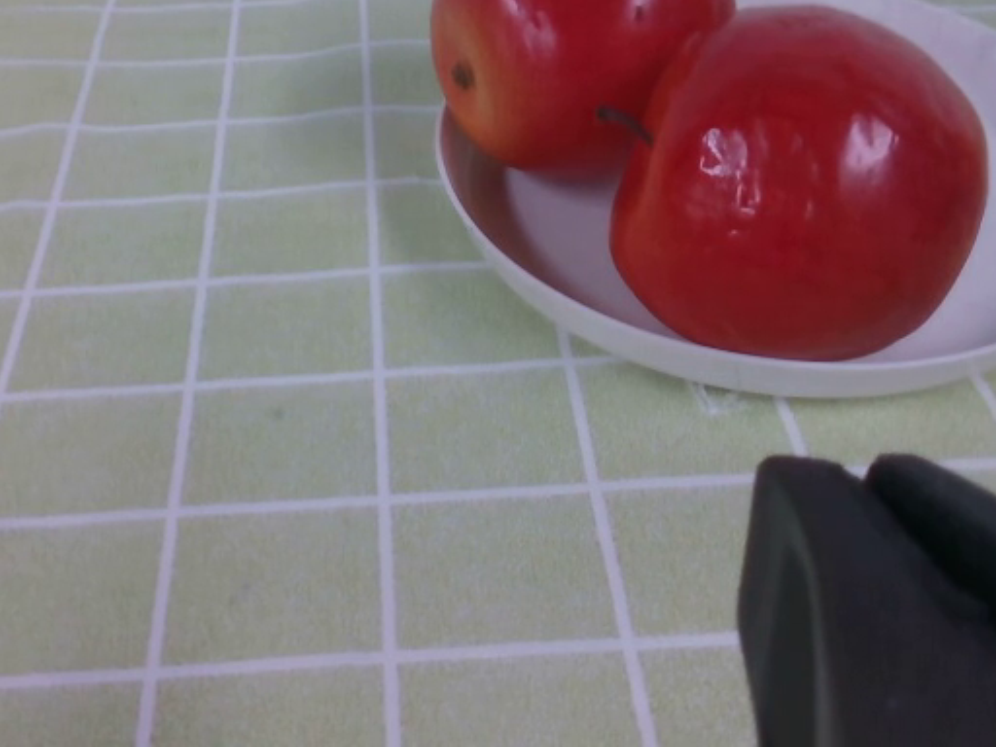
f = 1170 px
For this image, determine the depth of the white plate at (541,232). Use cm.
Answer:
33.0
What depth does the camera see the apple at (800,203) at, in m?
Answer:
0.244
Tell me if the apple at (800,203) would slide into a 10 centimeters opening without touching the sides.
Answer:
yes
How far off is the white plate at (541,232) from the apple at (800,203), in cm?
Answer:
9.6
